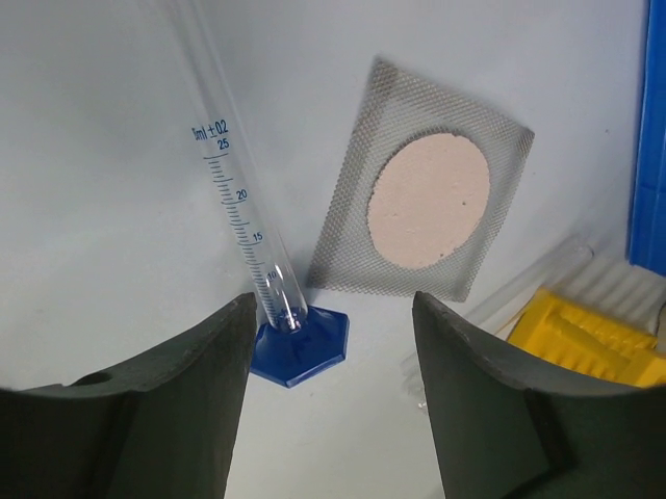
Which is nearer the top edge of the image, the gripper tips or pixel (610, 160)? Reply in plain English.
Pixel (610, 160) is closer to the top edge than the gripper tips.
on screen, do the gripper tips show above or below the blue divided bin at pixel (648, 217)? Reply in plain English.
In the picture, the gripper tips are below the blue divided bin at pixel (648, 217).
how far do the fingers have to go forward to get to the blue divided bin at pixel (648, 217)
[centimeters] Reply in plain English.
To be level with the blue divided bin at pixel (648, 217), the gripper must still advance 14.6 centimeters.
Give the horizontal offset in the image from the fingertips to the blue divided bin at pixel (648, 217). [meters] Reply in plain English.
Laterally, the blue divided bin at pixel (648, 217) lies away from the gripper tips by 0.254 meters to the right.
